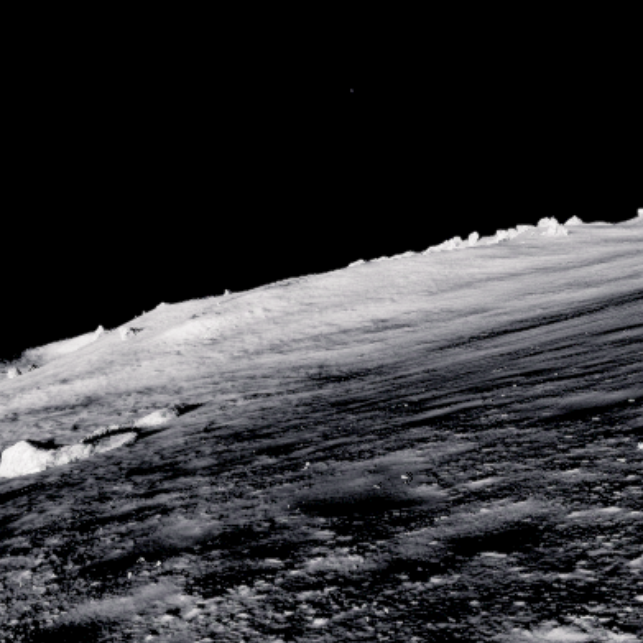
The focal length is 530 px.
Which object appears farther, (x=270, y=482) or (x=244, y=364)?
(x=244, y=364)

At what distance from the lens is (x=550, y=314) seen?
30.7 metres

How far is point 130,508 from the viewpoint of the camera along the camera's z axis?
621cm

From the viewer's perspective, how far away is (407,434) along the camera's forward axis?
6184mm

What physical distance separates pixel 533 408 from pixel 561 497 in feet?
9.20

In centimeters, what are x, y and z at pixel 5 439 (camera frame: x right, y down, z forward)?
(-1964, 735, 3222)

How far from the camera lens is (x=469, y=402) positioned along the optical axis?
292 inches

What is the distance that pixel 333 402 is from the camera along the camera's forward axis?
1383cm

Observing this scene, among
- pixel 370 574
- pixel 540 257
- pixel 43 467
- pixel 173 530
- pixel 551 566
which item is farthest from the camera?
pixel 540 257

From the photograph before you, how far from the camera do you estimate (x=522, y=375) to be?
869cm

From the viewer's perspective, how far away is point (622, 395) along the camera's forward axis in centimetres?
522

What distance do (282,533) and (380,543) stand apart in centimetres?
91

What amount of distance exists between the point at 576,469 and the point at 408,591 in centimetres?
163

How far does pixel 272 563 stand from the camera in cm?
320

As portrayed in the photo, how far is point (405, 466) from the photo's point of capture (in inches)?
185

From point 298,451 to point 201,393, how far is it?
27.0 metres

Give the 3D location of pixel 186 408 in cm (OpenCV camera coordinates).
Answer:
(-719, 461, 2786)

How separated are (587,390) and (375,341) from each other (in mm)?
34644

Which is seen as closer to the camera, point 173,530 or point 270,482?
point 173,530

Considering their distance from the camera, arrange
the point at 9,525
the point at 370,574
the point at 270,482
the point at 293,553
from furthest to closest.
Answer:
the point at 9,525
the point at 270,482
the point at 293,553
the point at 370,574

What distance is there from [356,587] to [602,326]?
13742mm

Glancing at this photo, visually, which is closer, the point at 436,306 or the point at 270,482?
the point at 270,482

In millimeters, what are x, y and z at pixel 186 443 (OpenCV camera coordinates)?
(-3492, 3121, 13566)
